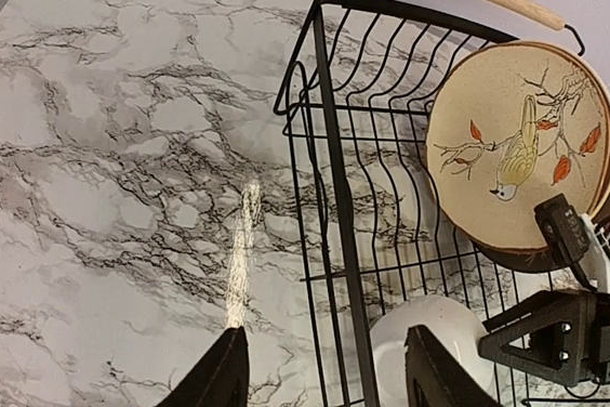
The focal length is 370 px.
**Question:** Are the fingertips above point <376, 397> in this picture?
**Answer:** Yes.

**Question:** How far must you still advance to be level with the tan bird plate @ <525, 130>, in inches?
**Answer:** The tan bird plate @ <525, 130>: 8.6 in.

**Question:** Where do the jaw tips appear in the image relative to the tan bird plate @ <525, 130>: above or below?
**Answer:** The jaw tips appear below the tan bird plate @ <525, 130> in the image.

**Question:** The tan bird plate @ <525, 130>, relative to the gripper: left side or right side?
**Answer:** right

